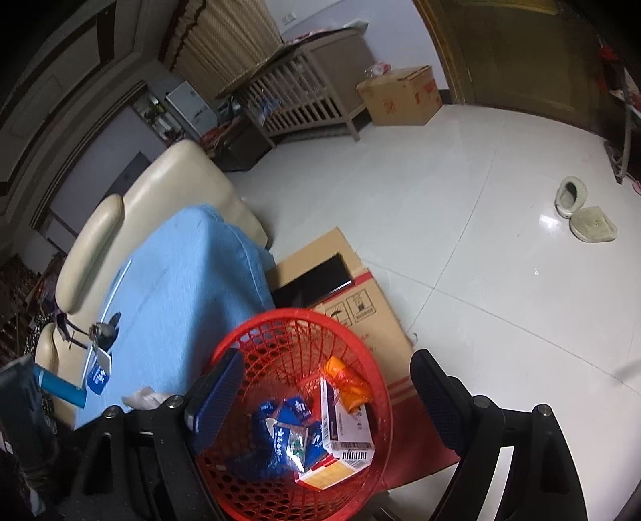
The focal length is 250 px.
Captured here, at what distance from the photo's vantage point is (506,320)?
59.8 cm

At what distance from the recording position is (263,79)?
147.4 centimetres

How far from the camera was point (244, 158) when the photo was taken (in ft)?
7.693

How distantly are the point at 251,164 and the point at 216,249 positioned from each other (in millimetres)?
2502

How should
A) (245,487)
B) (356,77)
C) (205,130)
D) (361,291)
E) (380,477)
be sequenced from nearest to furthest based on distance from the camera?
(380,477) → (245,487) → (361,291) → (356,77) → (205,130)

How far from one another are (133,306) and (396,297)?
797 millimetres

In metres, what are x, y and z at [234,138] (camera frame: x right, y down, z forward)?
(-0.950, -1.524, 2.182)

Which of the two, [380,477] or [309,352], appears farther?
[309,352]

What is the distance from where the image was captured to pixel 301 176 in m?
1.709

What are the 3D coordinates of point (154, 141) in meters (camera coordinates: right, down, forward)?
(-3.142, -2.602, 3.206)

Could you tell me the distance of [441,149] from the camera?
1153 mm

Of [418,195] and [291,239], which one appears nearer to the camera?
[418,195]

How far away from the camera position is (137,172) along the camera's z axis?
10.489 ft

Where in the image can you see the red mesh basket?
(308, 347)

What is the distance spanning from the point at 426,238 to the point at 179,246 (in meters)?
0.848

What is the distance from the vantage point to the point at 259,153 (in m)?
2.437

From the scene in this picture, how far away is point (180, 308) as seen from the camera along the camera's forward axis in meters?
0.293

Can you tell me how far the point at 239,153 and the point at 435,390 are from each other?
9.172ft
